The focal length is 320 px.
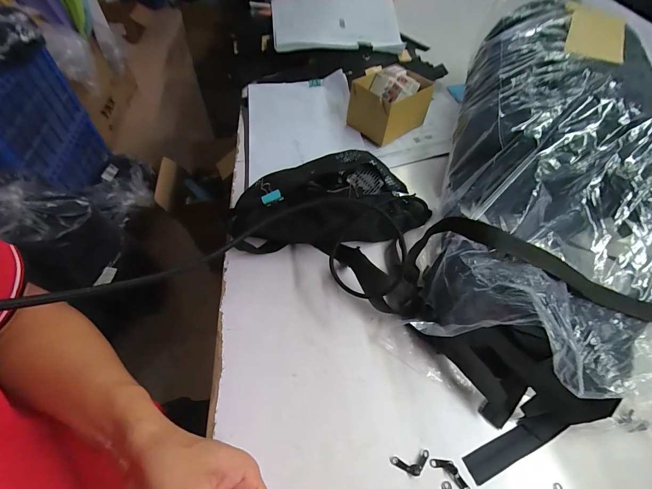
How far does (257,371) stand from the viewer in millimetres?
370

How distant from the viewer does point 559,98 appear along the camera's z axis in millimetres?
415

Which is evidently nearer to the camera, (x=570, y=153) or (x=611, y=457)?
(x=611, y=457)

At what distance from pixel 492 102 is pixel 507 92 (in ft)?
0.071

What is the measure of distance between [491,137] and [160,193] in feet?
3.164

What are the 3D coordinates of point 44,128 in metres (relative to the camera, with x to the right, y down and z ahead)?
(-1.070, -0.440, 1.218)

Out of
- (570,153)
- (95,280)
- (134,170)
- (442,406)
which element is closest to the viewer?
(442,406)

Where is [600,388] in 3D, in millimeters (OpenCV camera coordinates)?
(248, 130, 290)

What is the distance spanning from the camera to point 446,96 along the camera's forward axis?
28.57 inches

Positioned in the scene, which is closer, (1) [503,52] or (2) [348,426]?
(2) [348,426]

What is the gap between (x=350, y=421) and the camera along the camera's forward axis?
0.344 m

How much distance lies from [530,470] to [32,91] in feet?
5.568

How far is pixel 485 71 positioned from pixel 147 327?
1242mm

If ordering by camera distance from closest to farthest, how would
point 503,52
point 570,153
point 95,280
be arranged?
1. point 570,153
2. point 503,52
3. point 95,280

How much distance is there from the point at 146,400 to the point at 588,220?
52.4 cm

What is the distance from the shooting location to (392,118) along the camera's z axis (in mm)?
580

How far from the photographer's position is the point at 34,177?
103.3cm

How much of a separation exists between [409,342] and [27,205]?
106.8cm

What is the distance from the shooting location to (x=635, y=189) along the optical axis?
39.5 centimetres

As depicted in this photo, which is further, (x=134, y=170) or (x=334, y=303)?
(x=134, y=170)

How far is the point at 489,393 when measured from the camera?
0.347 meters

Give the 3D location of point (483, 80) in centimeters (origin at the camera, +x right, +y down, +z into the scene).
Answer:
(25.9, -27.0, 52.8)

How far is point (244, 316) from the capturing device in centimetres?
41.1
